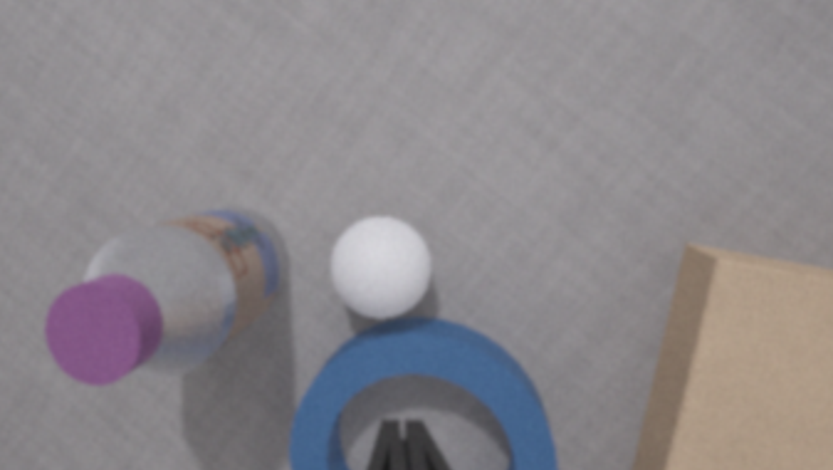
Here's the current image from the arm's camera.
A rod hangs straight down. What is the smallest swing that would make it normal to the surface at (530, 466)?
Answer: 0°
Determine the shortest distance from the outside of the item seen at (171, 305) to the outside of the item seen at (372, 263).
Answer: 2.4 cm
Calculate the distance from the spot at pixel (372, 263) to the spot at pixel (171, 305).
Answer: 7.3 cm
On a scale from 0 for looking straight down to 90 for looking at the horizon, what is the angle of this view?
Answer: 10°
